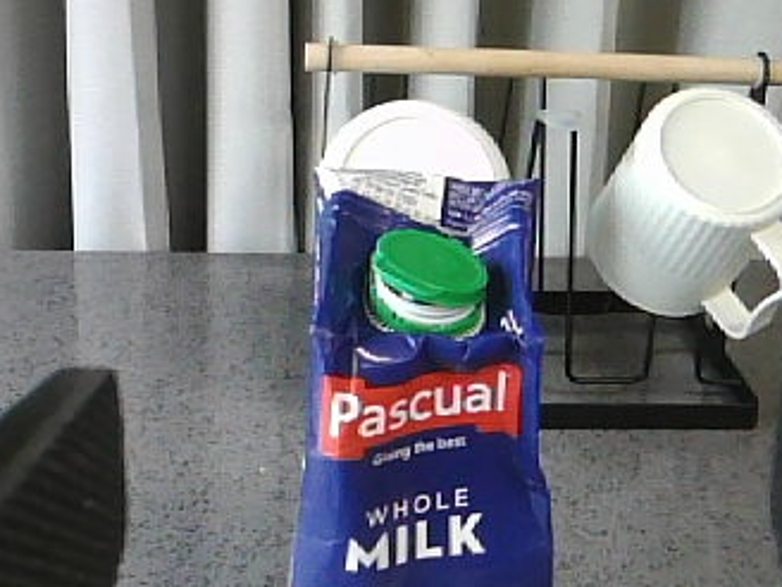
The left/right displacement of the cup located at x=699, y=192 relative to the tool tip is 10.7 cm to the right.
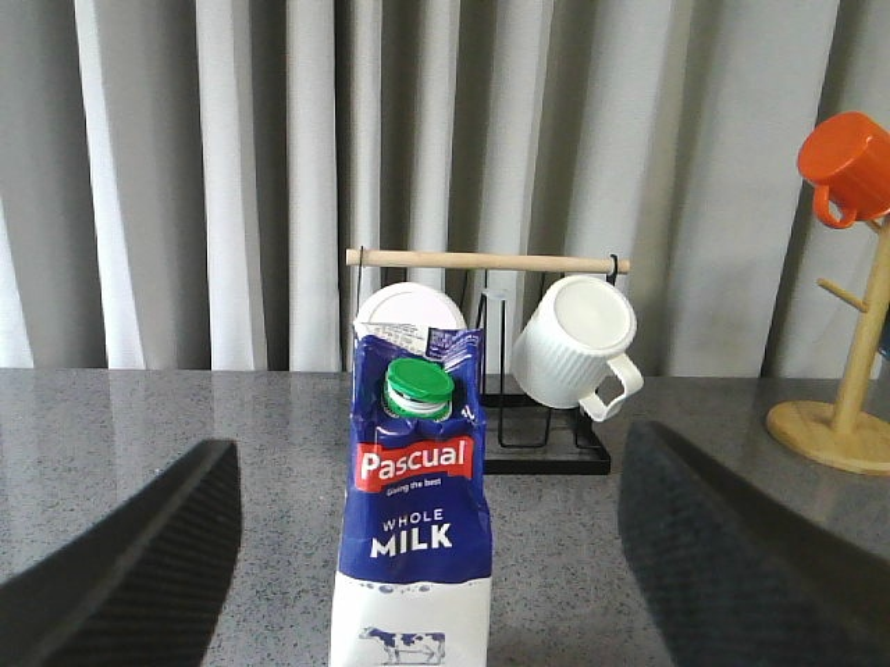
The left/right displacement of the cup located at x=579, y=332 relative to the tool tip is 11.0 cm to the right.
